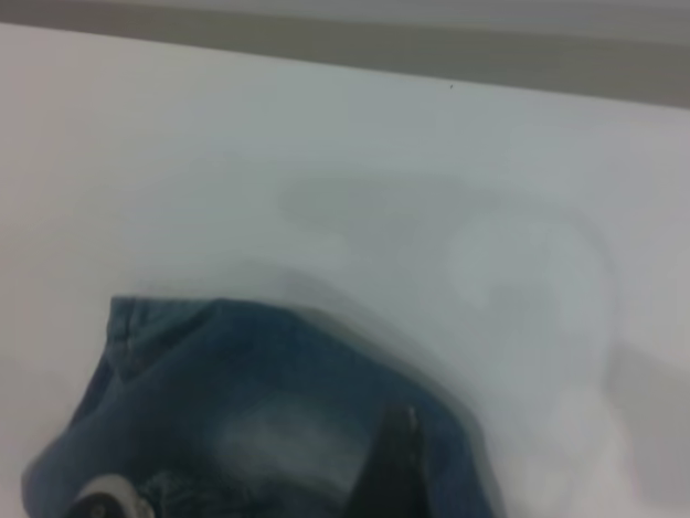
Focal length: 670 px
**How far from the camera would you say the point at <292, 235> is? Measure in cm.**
38.5 cm or so.

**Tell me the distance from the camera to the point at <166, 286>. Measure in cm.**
41.9 cm from the camera.

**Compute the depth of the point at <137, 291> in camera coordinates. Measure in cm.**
Maybe 42.8 cm.

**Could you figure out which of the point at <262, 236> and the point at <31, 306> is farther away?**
It would be the point at <31, 306>.

